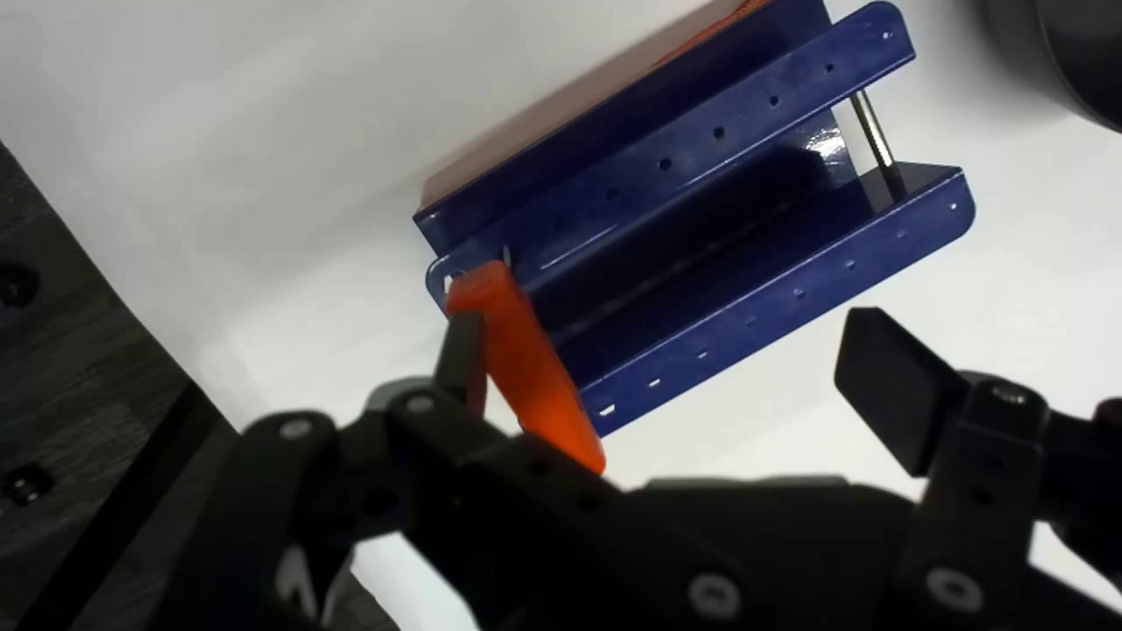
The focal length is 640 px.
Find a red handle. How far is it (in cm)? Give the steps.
Pixel: (530, 368)
Edge pixels: (501, 393), (558, 357)
Apparent size = √((558 − 501)² + (393 − 357)²) = 67 px
Physical size ≈ 1.8 cm
Depth = focal length × physical size ÷ apparent size = 640 × 1.8 ÷ 67 = 17.2 cm
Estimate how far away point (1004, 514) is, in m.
0.08
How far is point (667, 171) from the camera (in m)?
0.25
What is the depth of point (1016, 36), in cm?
29.6
